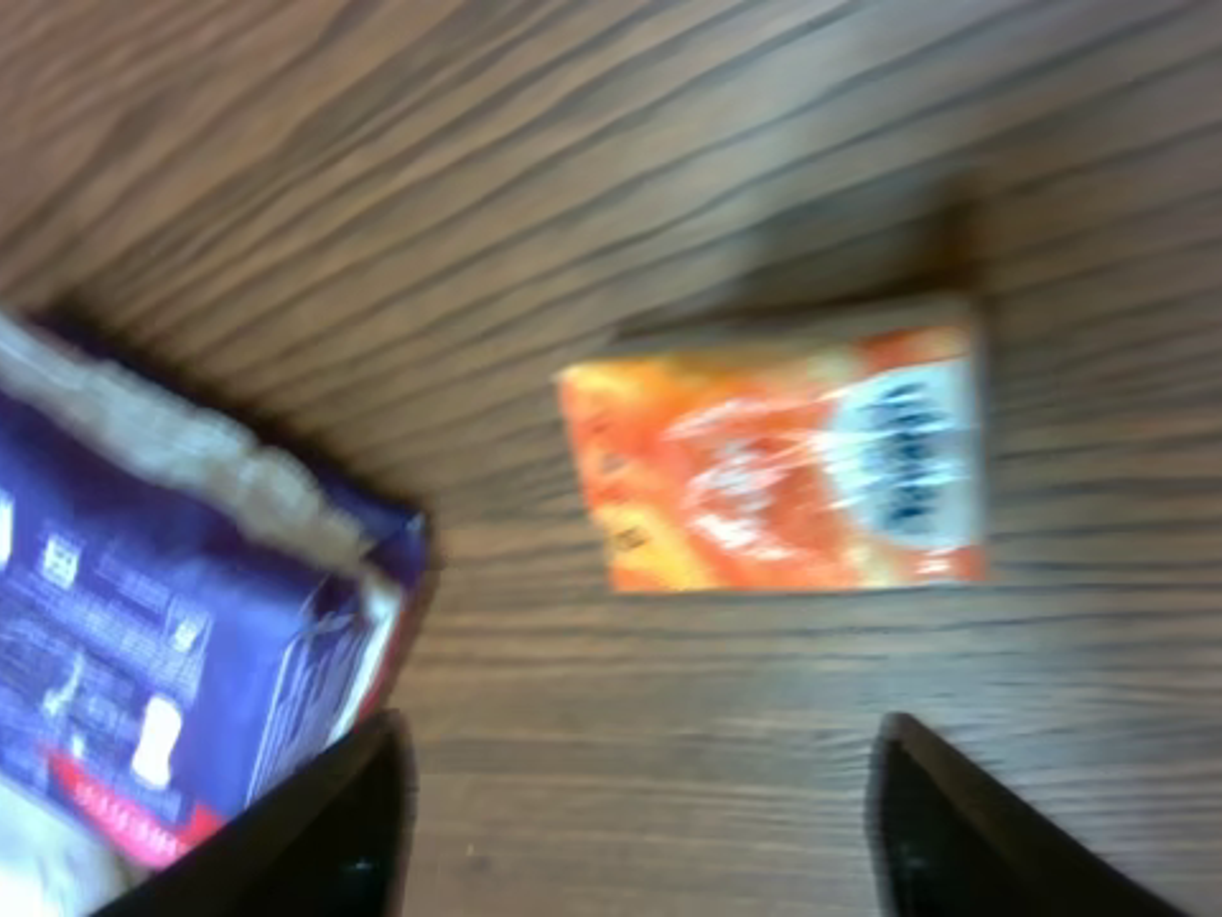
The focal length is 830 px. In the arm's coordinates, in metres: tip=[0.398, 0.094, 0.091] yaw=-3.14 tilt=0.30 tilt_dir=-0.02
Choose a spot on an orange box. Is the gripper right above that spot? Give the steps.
Orange box: at (777, 447)
Spot straight below the gripper: (748, 496)
Error right in the picture ≈ 0.005 m
Error up in the picture ≈ 0.011 m
Picture right, in the arm's axes = (cos(yaw), sin(yaw)) = (cos(-3.14), sin(-3.14)) = (-1.000, -0.002)
Picture up, in the arm's axes = (-sin(yaw), cos(yaw)) = (0.002, -1.000)
Move = error right × picture right + error up × picture up = 0.005 × (-1.000, -0.002) + 0.011 × (0.002, -1.000) = (-0.005, -0.011) m
New position = tip + move = (0.398, 0.094) + (-0.005, -0.011) = (0.393, 0.083) m
Length of the move = √((-0.005)² + (-0.011)²) = 0.012 m
Lined up (within 0.02 m)? 0.012 < 0.02, so yes
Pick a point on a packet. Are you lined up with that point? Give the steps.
Packet: at (148, 597)
Spot straight below the gripper: (748, 496)
Error right in the picture ≈ -0.127 m
Error up in the picture ≈ -0.033 m
Picture right, in the arm's axes = (cos(yaw), sin(yaw)) = (cos(-3.14), sin(-3.14)) = (-1.000, -0.002)
Picture up, in the arm's axes = (-sin(yaw), cos(yaw)) = (0.002, -1.000)
Move = error right × picture right + error up × picture up = -0.127 × (-1.000, -0.002) + (-0.033) × (0.002, -1.000) = (0.127, 0.033) m
New position = tip + move = (0.398, 0.094) + (0.127, 0.033) = (0.525, 0.127) m
Length of the move = √(0.127² + 0.033²) = 0.131 m
Lined up (within 0.02 m)? 0.131 ≥ 0.02, so no
